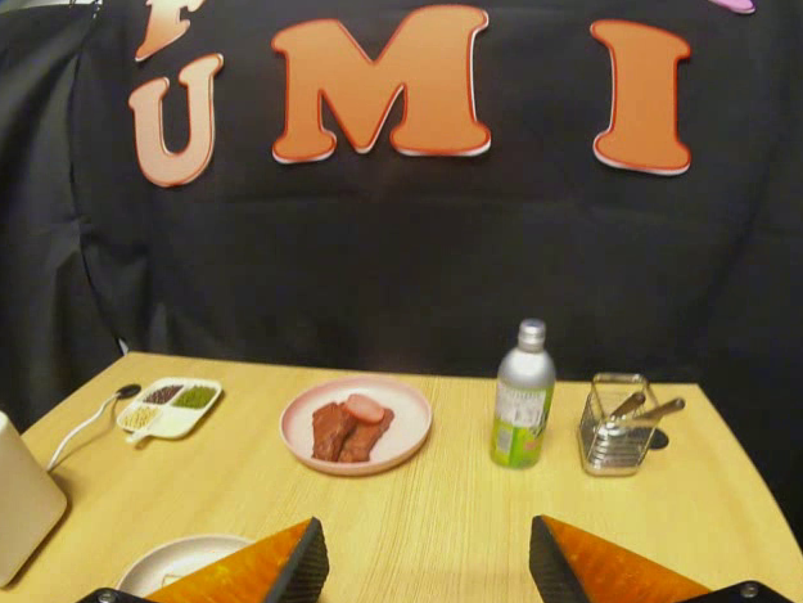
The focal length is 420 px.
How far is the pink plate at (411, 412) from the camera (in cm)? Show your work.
Real size: about 20.5 cm
Edges: (279, 425), (429, 425)
Apparent size = 429 - 279 = 150 px
Distance = focal length * real size / apparent size = 420 * 20.5 / 150 = 57.4 cm
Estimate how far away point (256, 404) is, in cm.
61.6
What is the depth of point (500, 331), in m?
0.706
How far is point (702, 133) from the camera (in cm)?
45.0
